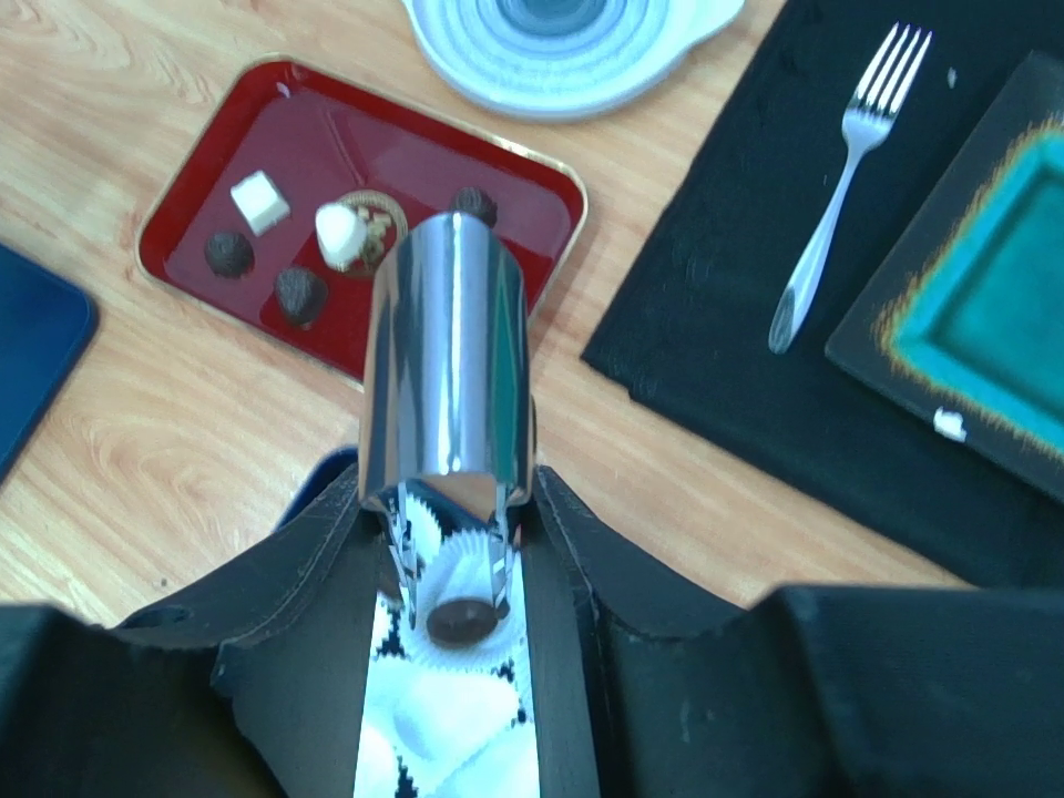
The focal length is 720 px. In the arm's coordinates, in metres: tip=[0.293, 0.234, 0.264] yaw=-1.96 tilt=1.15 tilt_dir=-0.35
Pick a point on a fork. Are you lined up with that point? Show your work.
Fork: at (838, 184)
Going straight down, the gripper lands at: (444, 478)
Offset right in the image ≈ 0.199 m
Offset up in the image ≈ 0.197 m
Image right, in the arm's axes = (cos(yaw), sin(yaw)) = (cos(-1.96), sin(-1.96)) = (-0.379, -0.925)
Image up, in the arm's axes = (-sin(yaw), cos(yaw)) = (0.925, -0.379)
Move = offset right × image right + offset up × image up = 0.199 × (-0.379, -0.925) + 0.197 × (0.925, -0.379) = (0.107, -0.259) m
Goal = tip + move = (0.293, 0.234) + (0.107, -0.259) = (0.400, -0.025) m
Distance to move = √(0.107² + (-0.259)²) = 0.280 m
Lined up (within 0.02 m)? 0.280 ≥ 0.02, so no
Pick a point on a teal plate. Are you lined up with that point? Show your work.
Teal plate: at (1046, 316)
Going straight down, the gripper lands at: (444, 478)
Offset right in the image ≈ 0.290 m
Offset up in the image ≈ 0.112 m
Image right, in the arm's axes = (cos(yaw), sin(yaw)) = (cos(-1.96), sin(-1.96)) = (-0.379, -0.925)
Image up, in the arm's axes = (-sin(yaw), cos(yaw)) = (0.925, -0.379)
Move = offset right × image right + offset up × image up = 0.290 × (-0.379, -0.925) + 0.112 × (0.925, -0.379) = (-0.006, -0.311) m
Goal = tip + move = (0.293, 0.234) + (-0.006, -0.311) = (0.287, -0.077) m
Distance to move = √((-0.006)² + (-0.311)²) = 0.311 m
Lined up (within 0.02 m)? 0.311 ≥ 0.02, so no
